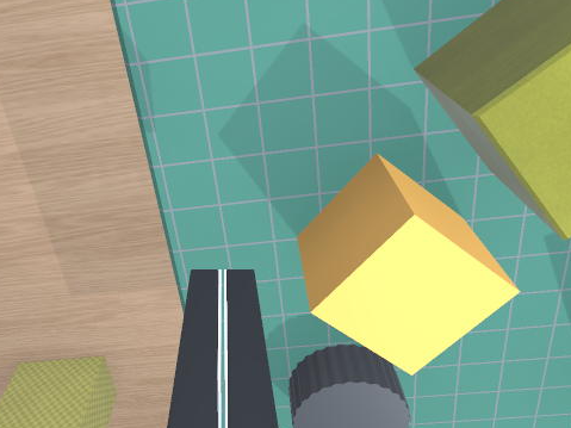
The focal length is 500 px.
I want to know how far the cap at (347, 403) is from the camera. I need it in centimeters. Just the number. 20.5
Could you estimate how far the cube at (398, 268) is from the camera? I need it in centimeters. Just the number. 14.6
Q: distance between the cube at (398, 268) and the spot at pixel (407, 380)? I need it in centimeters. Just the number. 10.3
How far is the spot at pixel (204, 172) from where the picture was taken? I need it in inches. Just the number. 6.8
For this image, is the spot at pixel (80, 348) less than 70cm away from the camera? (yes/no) No
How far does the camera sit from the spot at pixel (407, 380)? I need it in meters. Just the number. 0.229
